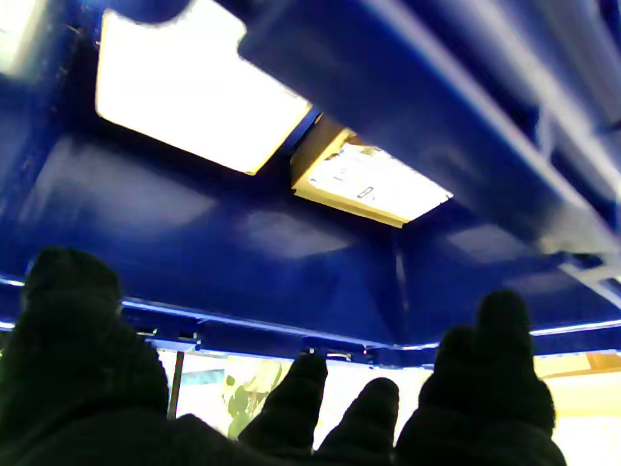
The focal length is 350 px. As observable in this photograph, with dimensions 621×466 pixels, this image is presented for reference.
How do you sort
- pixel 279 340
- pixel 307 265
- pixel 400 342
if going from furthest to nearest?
pixel 400 342 → pixel 307 265 → pixel 279 340

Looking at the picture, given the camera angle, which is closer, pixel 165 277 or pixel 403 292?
pixel 165 277

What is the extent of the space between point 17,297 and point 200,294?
2.98 inches

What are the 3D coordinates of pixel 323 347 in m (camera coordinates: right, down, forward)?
(0.009, 0.081, 0.246)

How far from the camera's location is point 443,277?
26.9 cm

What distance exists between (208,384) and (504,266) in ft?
7.083

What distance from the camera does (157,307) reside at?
7.20 inches

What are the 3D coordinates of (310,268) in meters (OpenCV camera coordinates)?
(0.001, 0.025, 0.251)

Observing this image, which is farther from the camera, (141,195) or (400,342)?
(400,342)

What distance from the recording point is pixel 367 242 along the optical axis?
0.964 feet

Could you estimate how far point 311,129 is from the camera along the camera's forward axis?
0.233 metres

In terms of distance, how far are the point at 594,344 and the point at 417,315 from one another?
11.8 centimetres

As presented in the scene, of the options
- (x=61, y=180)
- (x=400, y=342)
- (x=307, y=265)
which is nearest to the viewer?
(x=61, y=180)

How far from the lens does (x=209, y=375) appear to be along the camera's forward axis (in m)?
2.104

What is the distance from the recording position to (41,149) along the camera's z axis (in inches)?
6.74

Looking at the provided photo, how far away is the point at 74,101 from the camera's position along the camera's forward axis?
189 mm

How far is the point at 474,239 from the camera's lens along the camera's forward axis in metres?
0.259

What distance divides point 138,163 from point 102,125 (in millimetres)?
24

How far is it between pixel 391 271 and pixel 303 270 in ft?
0.306

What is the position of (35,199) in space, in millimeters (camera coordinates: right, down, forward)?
(-120, -14, 165)

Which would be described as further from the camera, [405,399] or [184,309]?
[405,399]

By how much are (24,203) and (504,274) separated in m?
0.269

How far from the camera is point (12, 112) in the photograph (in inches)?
4.49
